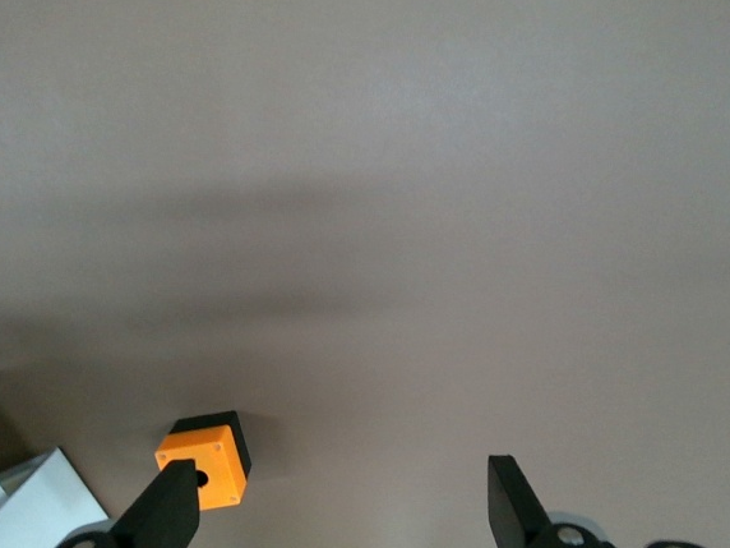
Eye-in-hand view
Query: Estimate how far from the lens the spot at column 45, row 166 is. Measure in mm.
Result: 491 millimetres.
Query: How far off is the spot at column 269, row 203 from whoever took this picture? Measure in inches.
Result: It's 19.8 inches away.
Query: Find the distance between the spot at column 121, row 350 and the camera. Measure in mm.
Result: Somewhere near 542 millimetres.
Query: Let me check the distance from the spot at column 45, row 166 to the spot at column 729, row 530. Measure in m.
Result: ~0.902 metres
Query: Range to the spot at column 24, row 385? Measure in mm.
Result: Maybe 551 millimetres.
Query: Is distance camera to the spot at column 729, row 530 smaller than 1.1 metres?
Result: Yes
